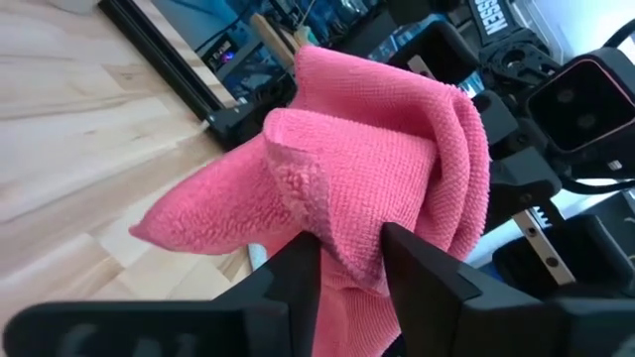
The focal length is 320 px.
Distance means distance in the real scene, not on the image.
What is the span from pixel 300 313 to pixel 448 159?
0.07 metres

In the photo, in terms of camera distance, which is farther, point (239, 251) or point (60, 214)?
point (239, 251)

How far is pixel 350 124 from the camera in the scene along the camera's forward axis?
11.3cm

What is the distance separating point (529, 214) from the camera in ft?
0.63

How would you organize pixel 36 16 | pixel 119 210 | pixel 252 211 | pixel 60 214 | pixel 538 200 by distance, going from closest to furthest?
pixel 252 211
pixel 538 200
pixel 60 214
pixel 119 210
pixel 36 16

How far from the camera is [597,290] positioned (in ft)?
0.58

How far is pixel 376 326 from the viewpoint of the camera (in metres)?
0.12

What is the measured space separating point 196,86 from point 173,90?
47 millimetres

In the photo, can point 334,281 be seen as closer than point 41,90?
Yes

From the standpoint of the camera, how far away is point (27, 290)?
0.688 ft

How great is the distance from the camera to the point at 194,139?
0.48 meters

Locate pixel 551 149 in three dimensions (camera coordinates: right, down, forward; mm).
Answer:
(148, -21, 204)

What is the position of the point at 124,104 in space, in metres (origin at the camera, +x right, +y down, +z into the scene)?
(-0.246, -0.097, 0.401)

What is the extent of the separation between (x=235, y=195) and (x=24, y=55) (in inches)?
14.69

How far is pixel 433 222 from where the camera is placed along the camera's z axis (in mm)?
112

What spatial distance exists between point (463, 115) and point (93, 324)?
115 mm

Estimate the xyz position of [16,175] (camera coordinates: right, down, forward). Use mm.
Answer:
(-236, -5, 247)

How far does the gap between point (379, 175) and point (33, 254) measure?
10.14 inches

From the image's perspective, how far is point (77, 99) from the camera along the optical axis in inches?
13.55

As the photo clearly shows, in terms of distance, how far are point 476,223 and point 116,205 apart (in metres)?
0.31

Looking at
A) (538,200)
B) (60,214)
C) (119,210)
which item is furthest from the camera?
(119,210)

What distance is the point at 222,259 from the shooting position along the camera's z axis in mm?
376

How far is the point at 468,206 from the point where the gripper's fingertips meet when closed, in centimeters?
4.4

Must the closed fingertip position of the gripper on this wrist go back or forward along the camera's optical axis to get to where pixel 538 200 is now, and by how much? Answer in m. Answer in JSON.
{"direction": "forward", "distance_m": 0.069}

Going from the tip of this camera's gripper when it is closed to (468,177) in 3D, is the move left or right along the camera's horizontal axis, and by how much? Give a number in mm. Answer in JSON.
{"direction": "right", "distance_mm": 41}

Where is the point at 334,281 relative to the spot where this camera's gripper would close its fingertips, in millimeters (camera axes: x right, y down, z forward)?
(-5, 16, 5)

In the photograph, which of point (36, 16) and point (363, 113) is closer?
point (363, 113)
